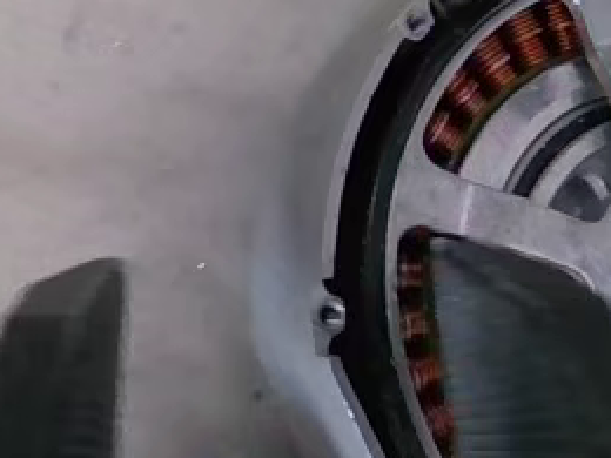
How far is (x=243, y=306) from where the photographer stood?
5.03 inches

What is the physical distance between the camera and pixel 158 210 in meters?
0.124

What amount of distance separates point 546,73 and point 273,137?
3.7cm

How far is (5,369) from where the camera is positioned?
0.236 feet

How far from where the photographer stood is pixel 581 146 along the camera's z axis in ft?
0.416

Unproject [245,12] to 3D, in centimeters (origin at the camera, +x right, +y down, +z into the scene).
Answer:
(-0.9, -3.1, 13.1)

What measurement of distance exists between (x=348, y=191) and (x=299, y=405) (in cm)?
3.2

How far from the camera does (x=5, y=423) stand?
0.066m

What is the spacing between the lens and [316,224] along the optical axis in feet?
0.422

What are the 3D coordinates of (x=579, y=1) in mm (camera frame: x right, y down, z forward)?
(36, -30, 126)

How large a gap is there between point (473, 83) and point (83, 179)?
0.171 ft

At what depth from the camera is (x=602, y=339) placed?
0.078 m

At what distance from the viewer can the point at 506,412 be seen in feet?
0.271

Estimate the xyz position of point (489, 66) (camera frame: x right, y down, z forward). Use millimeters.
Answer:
(24, -21, 123)

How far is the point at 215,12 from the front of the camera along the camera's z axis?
0.425 ft

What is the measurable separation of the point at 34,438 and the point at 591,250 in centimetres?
8.0

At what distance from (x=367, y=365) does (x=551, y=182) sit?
0.119 ft
